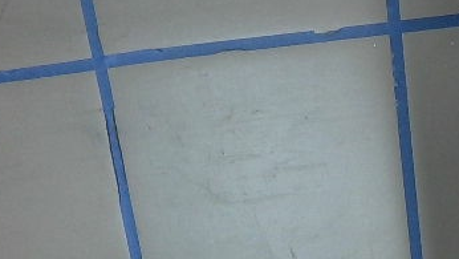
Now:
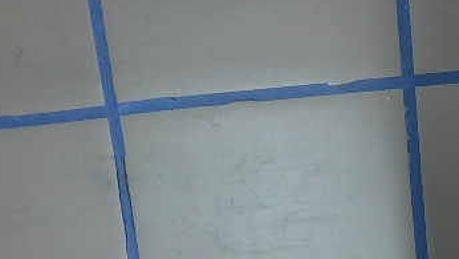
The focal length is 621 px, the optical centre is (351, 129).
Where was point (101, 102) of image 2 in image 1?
[88, 55]
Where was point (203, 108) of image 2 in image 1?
[190, 58]
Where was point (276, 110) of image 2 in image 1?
[263, 60]
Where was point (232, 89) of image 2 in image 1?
[219, 39]
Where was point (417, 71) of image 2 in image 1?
[403, 16]
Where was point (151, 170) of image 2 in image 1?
[141, 122]
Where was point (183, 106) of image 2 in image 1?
[170, 58]
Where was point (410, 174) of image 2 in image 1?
[398, 121]
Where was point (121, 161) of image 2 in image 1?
[110, 114]
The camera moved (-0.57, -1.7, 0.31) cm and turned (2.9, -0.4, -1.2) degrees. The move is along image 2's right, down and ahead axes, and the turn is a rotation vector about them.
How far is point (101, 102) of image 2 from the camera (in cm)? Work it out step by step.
Same point in image 1: (88, 55)
Lens distortion: small
With the camera's turn undone = (88, 55) rotated by (-2.9, 0.4, 1.2) degrees = (96, 81)
Disparity in y = 81 - 102 = -21 px
Pixels from centre = 81 - 129 = -48 px
Depth = (focal length * move down - pixels from centre * move ahead) / disparity = (621 * (-1.7) - (-48) * 0.31) / (-21) = (-1055.7 - (-14.88)) / (-21) = -1040.82 / (-21) = 49.6 cm
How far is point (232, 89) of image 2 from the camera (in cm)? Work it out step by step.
Same point in image 1: (219, 39)
Lens distortion: small
With the camera's turn undone = (219, 39) rotated by (-2.9, 0.4, 1.2) degrees = (226, 68)
Disparity in y = 68 - 89 = -21 px
Pixels from centre = 68 - 129 = -61 px
Depth = (focal length * move down - pixels from centre * move ahead) / disparity = (621 * (-1.7) - (-61) * 0.31) / (-21) = (-1055.7 - (-18.91)) / (-21) = -1036.79 / (-21) = 49.4 cm
